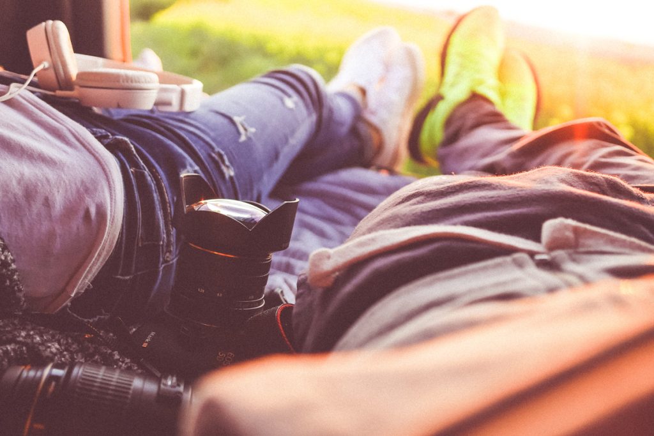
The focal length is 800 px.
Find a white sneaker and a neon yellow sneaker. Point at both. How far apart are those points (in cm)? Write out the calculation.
White sneaker: pixel (396, 104), depth ≈ 137.9 cm
Neon yellow sneaker: pixel (461, 78), depth ≈ 132.9 cm
Difference in the image plane ≈ 10.9 cm
Depth difference = 137.9 − 132.9 = 5.0 cm
Total distance = √(difference in the image plane² + depth difference²) = √(10.9² + 5.0²) = 12.0 cm
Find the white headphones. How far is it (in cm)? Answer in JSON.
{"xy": [105, 76], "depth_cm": 75.4}
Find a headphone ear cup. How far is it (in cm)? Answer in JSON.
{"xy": [117, 88], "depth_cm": 75.8}
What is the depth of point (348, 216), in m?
1.01
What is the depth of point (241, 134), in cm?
88.2
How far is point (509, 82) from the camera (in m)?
1.37
